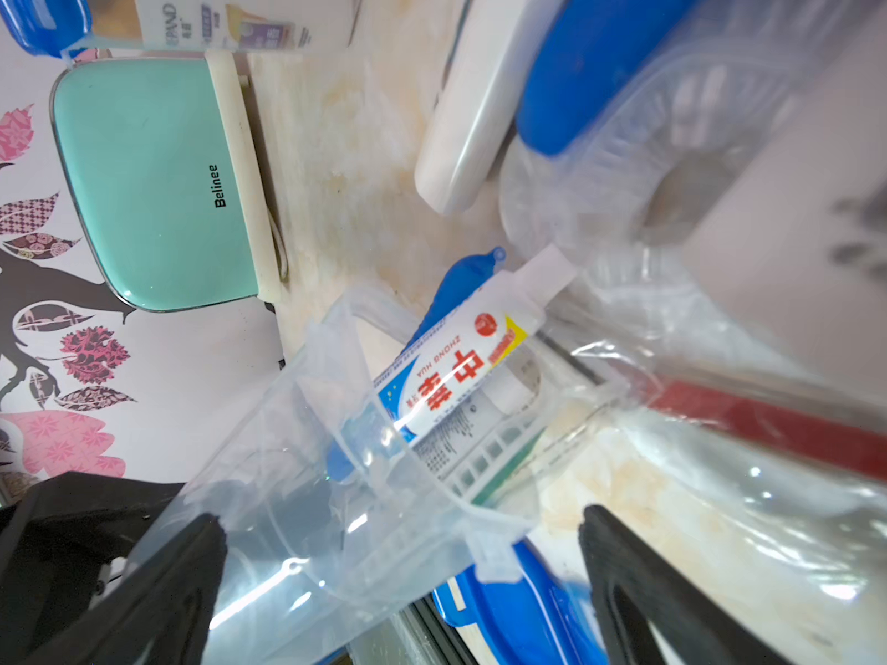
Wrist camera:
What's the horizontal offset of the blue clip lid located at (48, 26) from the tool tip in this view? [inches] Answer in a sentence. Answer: The left/right displacement of the blue clip lid located at (48, 26) relative to the tool tip is 5.4 inches left.
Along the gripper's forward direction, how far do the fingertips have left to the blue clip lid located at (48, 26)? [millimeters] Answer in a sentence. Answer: Along the tool axis, the blue clip lid located at (48, 26) sits beyond the tool tip by 111 millimeters.
